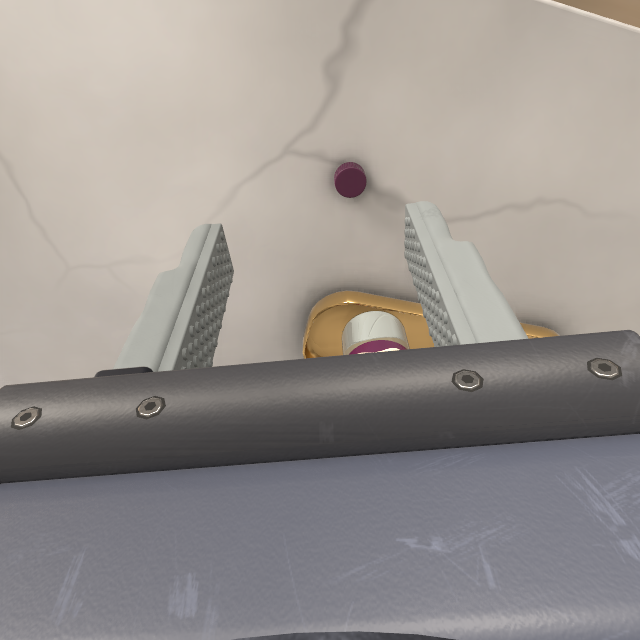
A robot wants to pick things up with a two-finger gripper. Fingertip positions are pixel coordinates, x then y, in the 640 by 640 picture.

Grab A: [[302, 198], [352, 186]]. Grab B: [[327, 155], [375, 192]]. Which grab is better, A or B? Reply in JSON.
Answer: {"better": "B", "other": "finger_hits_object"}

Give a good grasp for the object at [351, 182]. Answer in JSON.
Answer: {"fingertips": [[324, 183], [375, 171]]}

